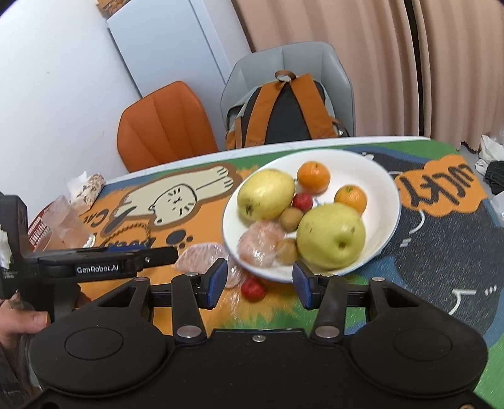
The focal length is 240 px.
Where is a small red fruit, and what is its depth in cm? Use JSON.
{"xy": [252, 290], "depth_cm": 22.4}
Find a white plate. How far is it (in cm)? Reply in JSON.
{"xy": [349, 168], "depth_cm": 29.6}
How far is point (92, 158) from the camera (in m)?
0.849
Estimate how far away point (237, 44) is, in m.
1.016
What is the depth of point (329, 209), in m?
0.201
